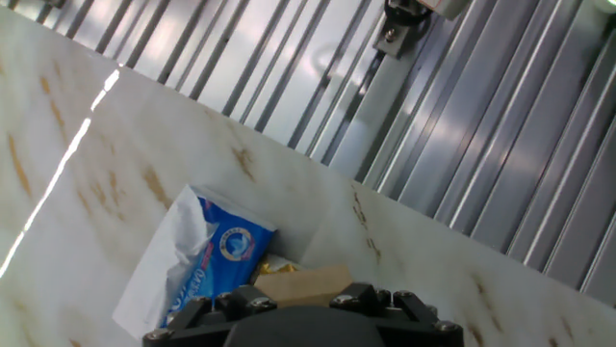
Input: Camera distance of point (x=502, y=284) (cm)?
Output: 42.6 centimetres
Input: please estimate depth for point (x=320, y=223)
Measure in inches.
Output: 17.4 inches
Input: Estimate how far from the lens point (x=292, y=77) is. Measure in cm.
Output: 46.3 centimetres
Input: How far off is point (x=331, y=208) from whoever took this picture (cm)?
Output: 44.3 centimetres
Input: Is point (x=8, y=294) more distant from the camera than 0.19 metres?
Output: Yes
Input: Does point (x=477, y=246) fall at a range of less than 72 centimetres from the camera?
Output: Yes
